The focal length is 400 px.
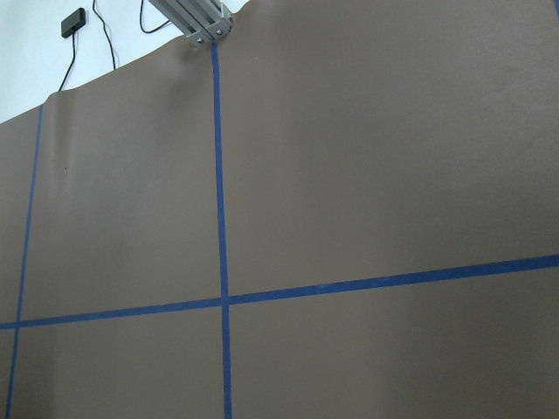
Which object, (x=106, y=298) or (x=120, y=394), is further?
(x=106, y=298)

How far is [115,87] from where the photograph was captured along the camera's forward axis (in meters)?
0.666

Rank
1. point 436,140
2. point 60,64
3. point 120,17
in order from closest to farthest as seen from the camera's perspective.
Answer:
point 436,140
point 120,17
point 60,64

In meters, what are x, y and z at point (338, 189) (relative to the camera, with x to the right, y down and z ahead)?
(0.065, -0.020, 0.446)

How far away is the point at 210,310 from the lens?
1.591ft

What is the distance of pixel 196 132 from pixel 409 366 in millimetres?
394

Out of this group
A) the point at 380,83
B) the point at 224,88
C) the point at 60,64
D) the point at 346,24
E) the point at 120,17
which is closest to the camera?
the point at 380,83

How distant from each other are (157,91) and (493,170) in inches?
18.79

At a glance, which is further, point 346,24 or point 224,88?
point 224,88

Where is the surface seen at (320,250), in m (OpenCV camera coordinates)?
(0.045, 0.047, 0.439)

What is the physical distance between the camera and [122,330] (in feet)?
1.776

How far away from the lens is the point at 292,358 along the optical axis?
1.397ft

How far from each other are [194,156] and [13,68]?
83.5 centimetres

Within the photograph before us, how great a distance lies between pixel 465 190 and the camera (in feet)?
1.268

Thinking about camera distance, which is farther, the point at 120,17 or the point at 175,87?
the point at 120,17

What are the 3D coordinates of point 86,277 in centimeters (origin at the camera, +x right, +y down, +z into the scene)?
(-28.7, 10.2, 59.6)

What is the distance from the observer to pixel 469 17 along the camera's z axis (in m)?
0.423

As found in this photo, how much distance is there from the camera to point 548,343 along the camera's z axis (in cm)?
33.0

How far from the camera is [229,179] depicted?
1.697ft

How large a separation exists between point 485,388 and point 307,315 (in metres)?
0.174

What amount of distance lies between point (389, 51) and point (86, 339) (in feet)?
1.802

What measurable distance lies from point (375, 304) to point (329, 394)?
0.100m

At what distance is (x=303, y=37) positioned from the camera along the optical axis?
0.515 metres
